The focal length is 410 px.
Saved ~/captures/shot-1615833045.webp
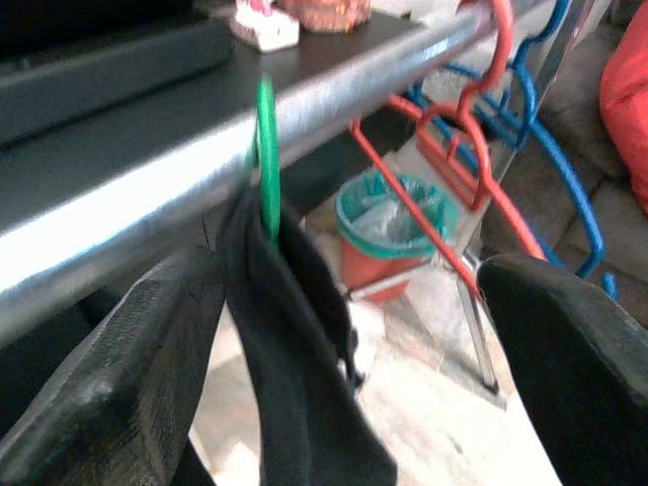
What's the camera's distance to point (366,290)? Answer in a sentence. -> It's about 1004 millimeters away.
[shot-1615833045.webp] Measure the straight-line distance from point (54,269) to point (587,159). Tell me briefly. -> roughly 1001 millimeters
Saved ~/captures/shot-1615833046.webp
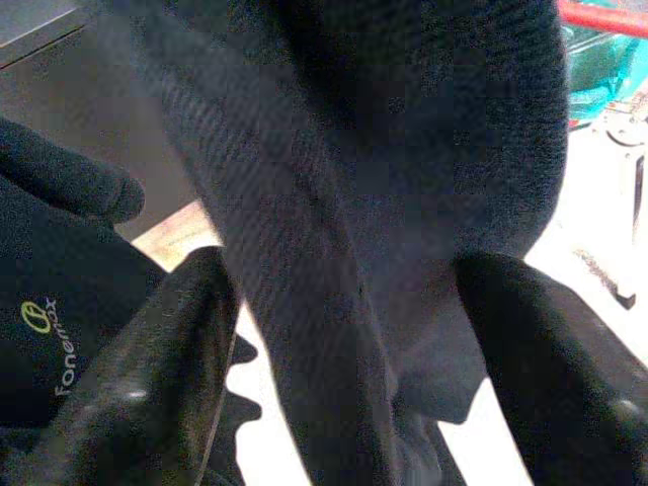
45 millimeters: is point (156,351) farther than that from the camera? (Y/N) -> Y
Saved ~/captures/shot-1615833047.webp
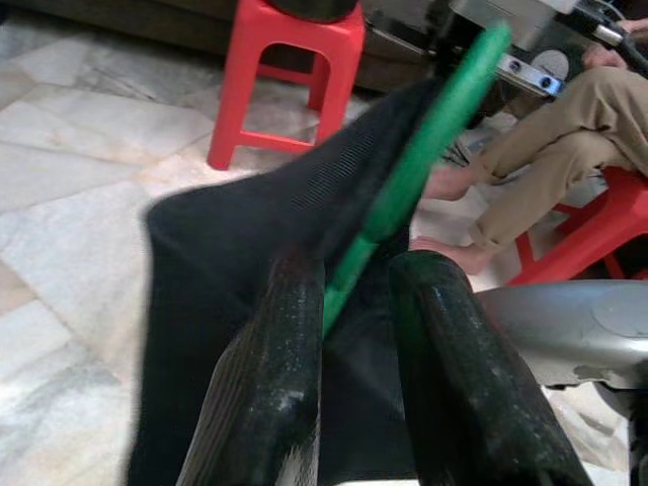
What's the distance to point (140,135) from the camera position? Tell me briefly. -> Around 1019 millimeters.
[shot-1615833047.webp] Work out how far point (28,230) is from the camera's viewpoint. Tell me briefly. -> Depth: 809 millimeters.
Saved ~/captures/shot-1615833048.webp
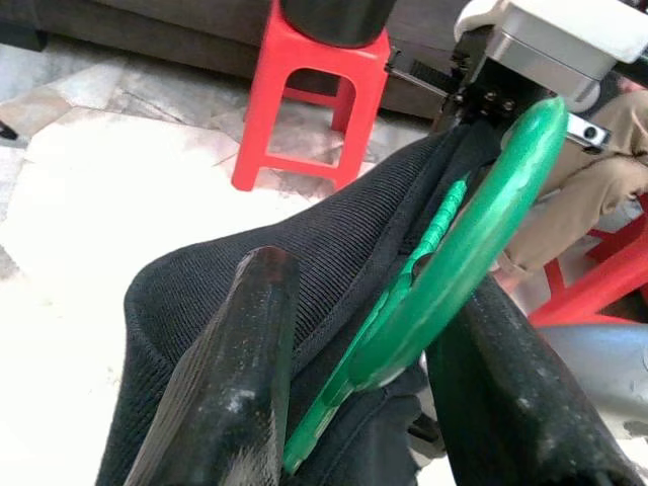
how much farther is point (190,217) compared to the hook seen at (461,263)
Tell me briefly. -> by 891 millimeters
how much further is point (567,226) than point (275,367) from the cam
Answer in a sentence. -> Depth difference is 792 millimeters.
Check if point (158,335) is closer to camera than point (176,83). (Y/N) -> Y
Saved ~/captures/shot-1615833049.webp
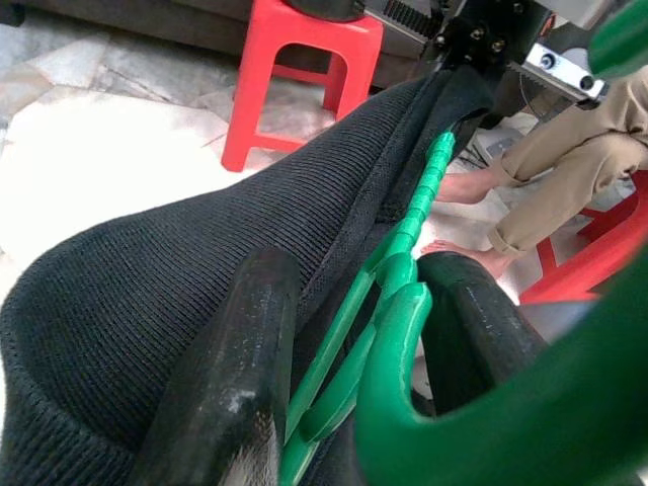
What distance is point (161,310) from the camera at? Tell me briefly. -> Maybe 94 millimeters.
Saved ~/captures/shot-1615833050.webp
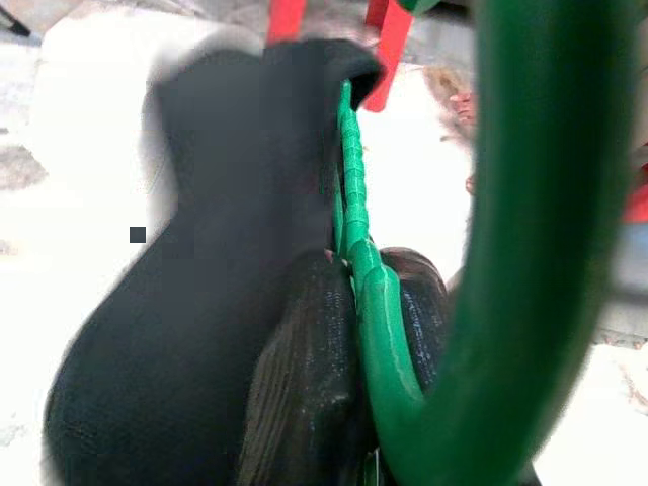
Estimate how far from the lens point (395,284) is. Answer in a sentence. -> I'd estimate 66 millimeters.
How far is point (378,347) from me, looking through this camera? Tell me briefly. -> 55 millimeters.
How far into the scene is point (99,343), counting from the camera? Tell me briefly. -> About 88 millimeters from the camera.
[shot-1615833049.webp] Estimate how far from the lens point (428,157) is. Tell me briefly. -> Approximately 131 millimeters.
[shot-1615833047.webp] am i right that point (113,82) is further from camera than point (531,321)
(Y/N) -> Y
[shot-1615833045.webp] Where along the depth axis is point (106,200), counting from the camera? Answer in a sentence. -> It's roughly 108 millimeters from the lens.
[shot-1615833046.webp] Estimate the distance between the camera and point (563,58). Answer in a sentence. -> Point (563,58) sits about 68 millimeters away.
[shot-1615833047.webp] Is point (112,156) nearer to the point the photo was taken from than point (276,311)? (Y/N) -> N
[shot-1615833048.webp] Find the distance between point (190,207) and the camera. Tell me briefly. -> Estimated at 969 millimeters.
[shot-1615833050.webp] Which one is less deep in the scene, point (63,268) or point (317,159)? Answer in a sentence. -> Pretty sure it's point (317,159).
